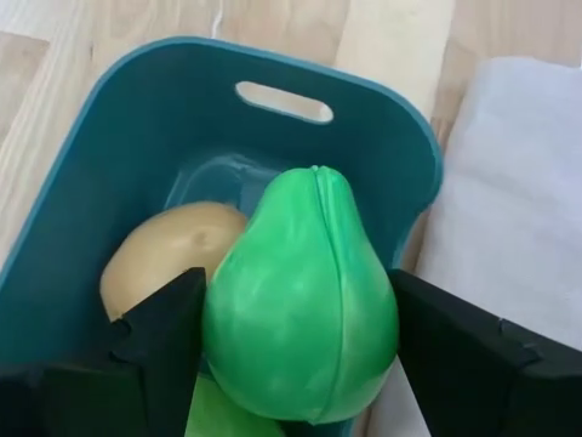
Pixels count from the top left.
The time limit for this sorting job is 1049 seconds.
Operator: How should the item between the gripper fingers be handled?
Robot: Hold it gently but securely around its wide part, and lower it slowly before letting go.
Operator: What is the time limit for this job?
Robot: 1049 seconds
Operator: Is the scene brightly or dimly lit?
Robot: Brightly lit
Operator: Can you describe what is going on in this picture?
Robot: Two dark gripper fingers hold a glossy green, pear-shaped object above a teal plastic bin. A tan, rounded object and part of another green item are in the bin. The bin sits on a light wood surface beside a folded white cloth or similar material.
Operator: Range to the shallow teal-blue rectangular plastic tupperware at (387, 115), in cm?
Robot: 11.9
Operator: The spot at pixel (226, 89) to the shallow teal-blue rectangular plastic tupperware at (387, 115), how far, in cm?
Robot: 5.5
